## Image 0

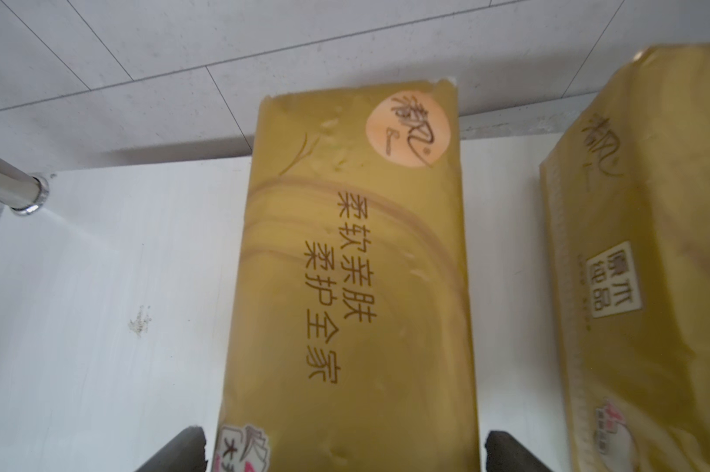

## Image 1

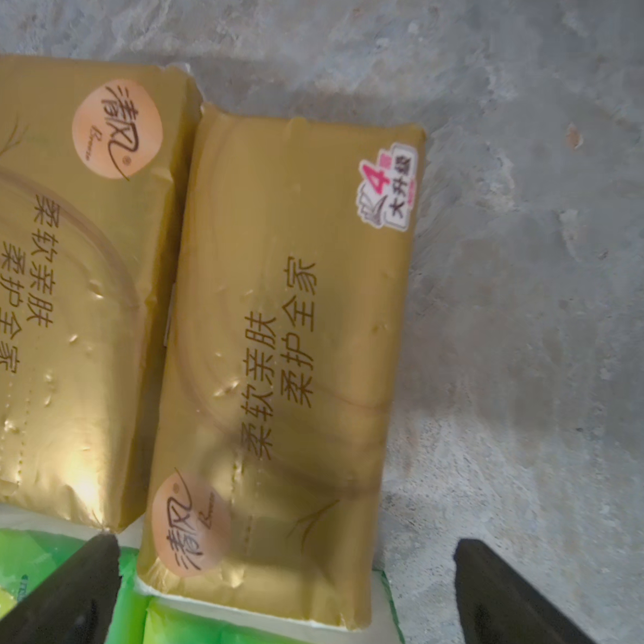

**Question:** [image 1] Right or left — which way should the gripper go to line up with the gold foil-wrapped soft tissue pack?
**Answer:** left

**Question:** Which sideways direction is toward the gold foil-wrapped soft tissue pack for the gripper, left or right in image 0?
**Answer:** right

